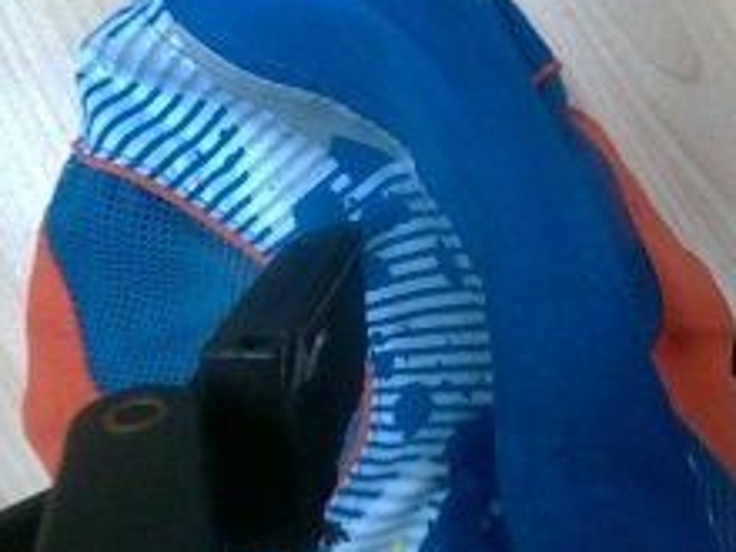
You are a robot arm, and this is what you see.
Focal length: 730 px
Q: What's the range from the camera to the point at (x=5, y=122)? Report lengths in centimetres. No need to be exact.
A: 20 cm
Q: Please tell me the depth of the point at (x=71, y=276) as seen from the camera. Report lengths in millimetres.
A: 163 mm
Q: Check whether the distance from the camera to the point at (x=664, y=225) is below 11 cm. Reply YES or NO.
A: NO
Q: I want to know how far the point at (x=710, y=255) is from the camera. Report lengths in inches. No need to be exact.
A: 7 in
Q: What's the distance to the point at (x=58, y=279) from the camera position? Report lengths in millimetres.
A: 165 mm
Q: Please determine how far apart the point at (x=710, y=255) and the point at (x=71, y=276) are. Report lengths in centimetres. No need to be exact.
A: 16 cm
